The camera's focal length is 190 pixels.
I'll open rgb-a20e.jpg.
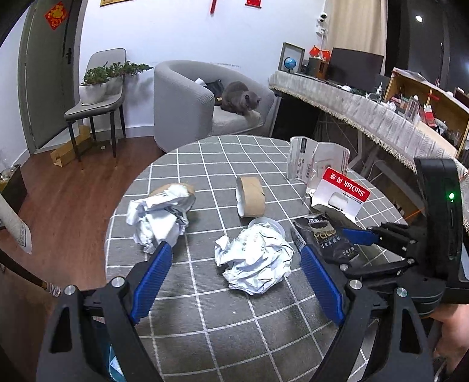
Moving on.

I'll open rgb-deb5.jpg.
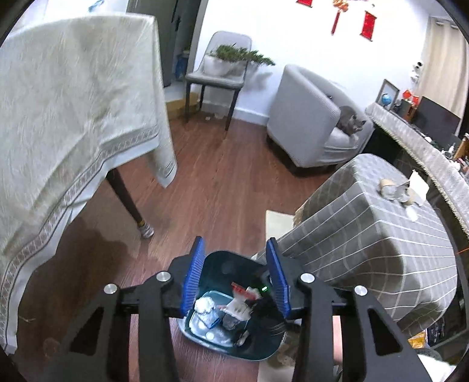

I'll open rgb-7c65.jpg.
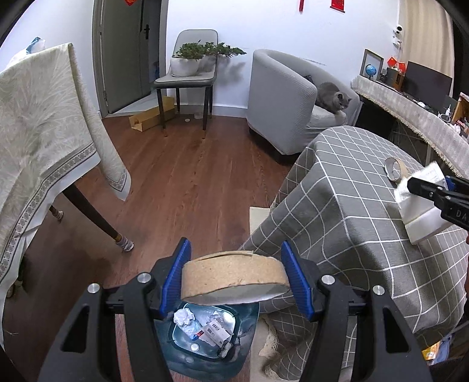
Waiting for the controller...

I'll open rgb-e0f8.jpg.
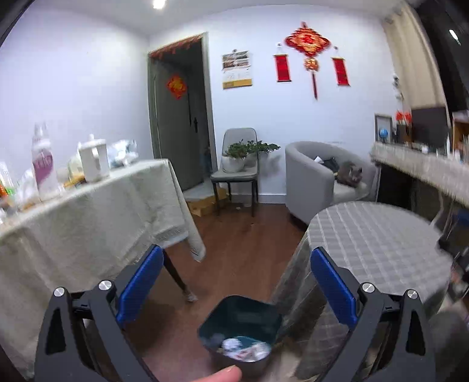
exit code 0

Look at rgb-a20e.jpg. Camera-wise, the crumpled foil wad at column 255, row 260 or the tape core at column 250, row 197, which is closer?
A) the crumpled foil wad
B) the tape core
A
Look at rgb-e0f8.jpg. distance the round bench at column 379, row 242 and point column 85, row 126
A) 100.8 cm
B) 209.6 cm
B
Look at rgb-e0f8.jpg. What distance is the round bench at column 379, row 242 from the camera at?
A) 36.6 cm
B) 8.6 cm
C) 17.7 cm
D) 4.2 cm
A
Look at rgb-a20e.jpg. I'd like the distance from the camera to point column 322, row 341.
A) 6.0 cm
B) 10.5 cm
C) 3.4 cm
B
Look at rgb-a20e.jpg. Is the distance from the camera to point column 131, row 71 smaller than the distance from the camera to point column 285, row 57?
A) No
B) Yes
B
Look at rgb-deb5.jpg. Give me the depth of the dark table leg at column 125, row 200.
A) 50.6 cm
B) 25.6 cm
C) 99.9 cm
A
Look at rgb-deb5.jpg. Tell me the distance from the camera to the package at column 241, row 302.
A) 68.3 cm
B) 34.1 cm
B
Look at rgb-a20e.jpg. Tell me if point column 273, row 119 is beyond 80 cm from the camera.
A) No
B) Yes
B
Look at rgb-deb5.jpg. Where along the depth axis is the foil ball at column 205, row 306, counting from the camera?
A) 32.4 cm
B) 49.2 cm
B
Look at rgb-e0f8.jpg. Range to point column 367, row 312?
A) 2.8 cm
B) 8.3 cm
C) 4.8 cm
C
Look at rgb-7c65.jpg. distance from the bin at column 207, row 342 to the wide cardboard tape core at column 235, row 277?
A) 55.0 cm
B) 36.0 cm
A
